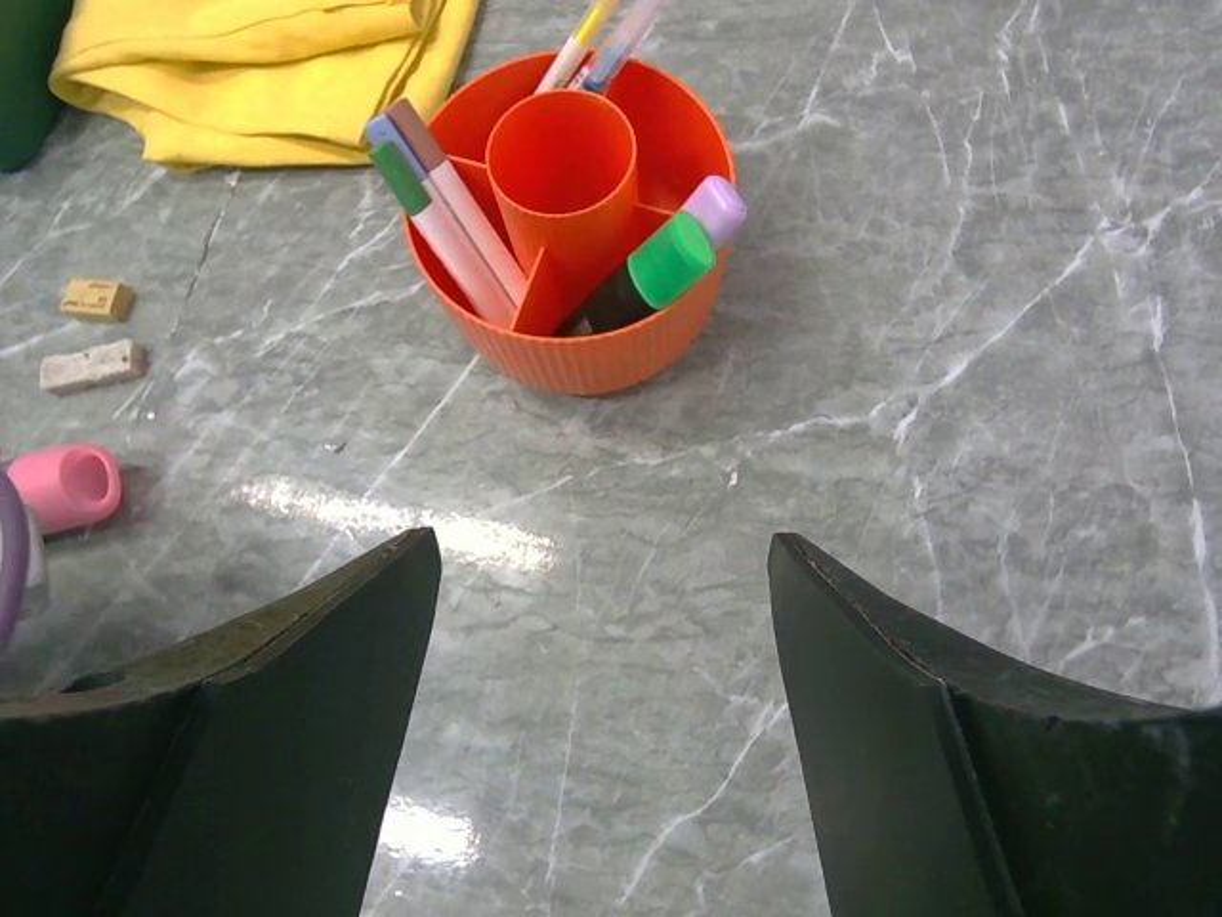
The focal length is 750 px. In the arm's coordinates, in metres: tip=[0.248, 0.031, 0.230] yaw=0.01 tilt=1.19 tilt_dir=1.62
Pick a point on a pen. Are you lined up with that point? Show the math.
Pen: at (575, 48)
Spot straight below the gripper: (670, 637)
Offset right in the picture ≈ -0.031 m
Offset up in the picture ≈ 0.252 m
Picture right, in the arm's axes = (cos(yaw), sin(yaw)) = (cos(0.01), sin(0.01)) = (1.000, 0.010)
Picture up, in the arm's axes = (-sin(yaw), cos(yaw)) = (-0.010, 1.000)
Move = offset right · picture right + offset up · picture up = -0.031 · (1.000, 0.010) + 0.252 · (-0.010, 1.000) = (-0.034, 0.252) m
New position = tip + move = (0.248, 0.031) + (-0.034, 0.252) = (0.214, 0.283) m
Distance to move = √((-0.034)² + 0.252²) = 0.254 m
Lined up (within 0.02 m)? 0.254 ≥ 0.02, so no
